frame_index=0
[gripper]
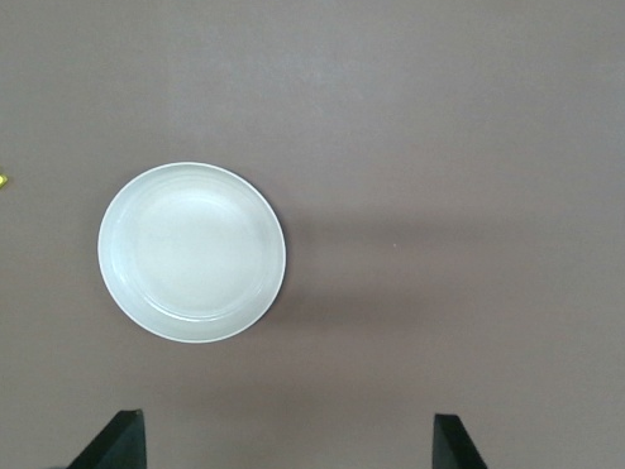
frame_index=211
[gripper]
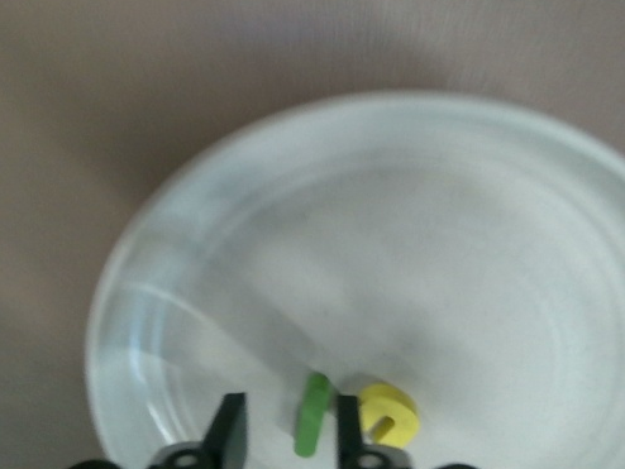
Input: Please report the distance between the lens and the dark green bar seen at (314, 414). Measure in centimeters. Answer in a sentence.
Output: I'd say 17.1 cm.
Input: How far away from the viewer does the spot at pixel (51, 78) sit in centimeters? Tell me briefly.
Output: About 15.6 cm.
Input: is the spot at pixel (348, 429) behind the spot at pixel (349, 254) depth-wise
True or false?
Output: false
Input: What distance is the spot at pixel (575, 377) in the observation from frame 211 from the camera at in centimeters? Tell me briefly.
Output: Approximately 16.6 cm.
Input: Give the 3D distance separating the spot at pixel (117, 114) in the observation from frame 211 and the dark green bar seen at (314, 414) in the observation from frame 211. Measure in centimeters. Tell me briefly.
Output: roughly 12.0 cm
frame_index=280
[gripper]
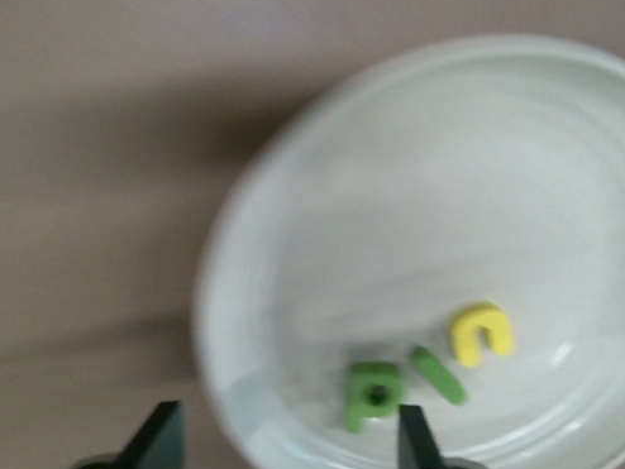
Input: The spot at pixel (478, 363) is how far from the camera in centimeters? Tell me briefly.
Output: Estimated at 20.5 cm.
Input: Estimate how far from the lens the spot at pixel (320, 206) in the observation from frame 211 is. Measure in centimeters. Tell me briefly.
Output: About 15.4 cm from the camera.
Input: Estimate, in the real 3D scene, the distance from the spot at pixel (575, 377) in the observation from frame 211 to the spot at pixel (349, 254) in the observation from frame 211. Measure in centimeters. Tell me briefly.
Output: Estimated: 9.1 cm.
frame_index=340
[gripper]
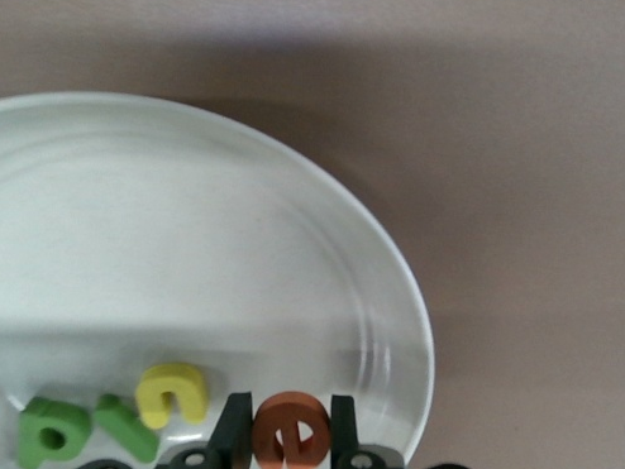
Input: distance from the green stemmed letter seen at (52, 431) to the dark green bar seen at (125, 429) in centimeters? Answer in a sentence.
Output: The distance is about 3.1 cm.
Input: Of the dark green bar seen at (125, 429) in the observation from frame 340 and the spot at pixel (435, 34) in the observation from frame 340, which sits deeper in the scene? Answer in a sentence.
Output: The dark green bar seen at (125, 429) in the observation from frame 340 is the farther one.
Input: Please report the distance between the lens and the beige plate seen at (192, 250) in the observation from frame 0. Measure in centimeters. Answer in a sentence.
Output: It's 54.5 cm away.
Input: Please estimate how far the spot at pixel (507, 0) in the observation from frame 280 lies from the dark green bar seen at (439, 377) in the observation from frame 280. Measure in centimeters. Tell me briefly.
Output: Roughly 14.3 cm in a straight line.
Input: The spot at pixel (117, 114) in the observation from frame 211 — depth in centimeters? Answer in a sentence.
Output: It's roughly 15.7 cm from the lens.
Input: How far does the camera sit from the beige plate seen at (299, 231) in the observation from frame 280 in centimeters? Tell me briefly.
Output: Depth: 18.0 cm.
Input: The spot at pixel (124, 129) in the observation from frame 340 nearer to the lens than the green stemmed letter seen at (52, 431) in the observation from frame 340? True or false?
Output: true
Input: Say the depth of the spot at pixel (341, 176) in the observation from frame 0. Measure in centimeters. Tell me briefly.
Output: Close to 53.3 cm.
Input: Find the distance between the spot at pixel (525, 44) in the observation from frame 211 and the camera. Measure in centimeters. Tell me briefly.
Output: Approximately 14.0 cm.
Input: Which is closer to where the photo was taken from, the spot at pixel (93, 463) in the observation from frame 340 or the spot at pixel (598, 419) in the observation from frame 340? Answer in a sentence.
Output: The spot at pixel (93, 463) in the observation from frame 340 is closest.
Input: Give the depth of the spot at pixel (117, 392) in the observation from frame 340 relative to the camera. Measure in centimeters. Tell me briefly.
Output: Roughly 18.7 cm from the viewpoint.
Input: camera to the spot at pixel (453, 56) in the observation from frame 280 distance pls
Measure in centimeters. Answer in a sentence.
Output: I'd estimate 15.1 cm.
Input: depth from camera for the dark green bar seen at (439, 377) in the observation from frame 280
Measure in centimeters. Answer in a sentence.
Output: The depth is 19.9 cm.
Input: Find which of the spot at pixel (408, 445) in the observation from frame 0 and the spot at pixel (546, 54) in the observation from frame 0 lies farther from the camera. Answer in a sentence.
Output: I think the spot at pixel (408, 445) in the observation from frame 0.
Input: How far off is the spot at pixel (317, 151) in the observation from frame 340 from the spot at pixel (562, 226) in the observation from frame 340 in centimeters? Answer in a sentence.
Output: I get 9.2 cm.
